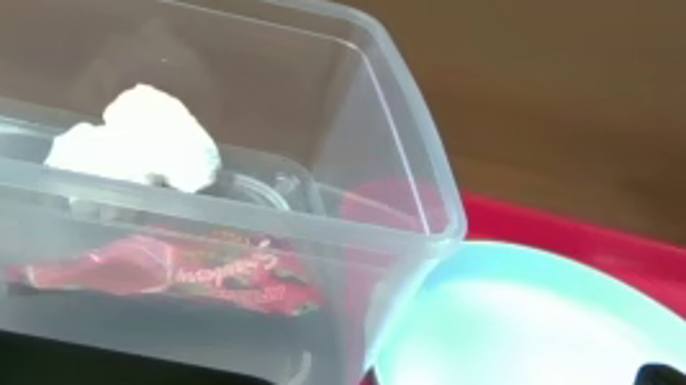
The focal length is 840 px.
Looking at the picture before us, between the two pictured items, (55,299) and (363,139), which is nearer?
(55,299)

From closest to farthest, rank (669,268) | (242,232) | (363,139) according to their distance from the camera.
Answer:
(242,232), (363,139), (669,268)

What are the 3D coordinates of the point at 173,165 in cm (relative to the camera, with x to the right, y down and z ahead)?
(-7.5, -1.2, 36.3)

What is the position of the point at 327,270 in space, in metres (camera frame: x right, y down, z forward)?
(-0.006, 0.024, 0.268)

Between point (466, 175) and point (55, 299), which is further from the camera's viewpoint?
point (466, 175)

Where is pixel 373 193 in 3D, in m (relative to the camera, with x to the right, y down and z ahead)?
(0.012, 0.000, 0.349)

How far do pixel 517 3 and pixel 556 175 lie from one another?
0.480 feet

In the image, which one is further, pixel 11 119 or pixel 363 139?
pixel 11 119

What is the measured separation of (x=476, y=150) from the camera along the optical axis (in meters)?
0.563

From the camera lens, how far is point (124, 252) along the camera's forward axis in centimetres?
25.3

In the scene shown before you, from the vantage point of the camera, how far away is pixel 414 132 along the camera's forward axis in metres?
0.323

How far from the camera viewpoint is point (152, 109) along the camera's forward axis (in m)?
0.374

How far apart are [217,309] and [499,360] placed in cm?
16.3

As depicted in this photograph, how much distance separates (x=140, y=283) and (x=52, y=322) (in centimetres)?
3.4

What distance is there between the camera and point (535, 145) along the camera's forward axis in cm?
59.8

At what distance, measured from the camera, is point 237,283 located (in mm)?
266

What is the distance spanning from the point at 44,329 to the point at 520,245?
284 millimetres

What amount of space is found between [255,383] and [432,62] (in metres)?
0.423

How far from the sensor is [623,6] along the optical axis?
64.9 cm

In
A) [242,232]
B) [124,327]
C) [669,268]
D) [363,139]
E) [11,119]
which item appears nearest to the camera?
[242,232]

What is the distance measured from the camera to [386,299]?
28.1 centimetres

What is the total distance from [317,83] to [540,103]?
0.291 meters

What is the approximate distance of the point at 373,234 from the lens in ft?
0.855
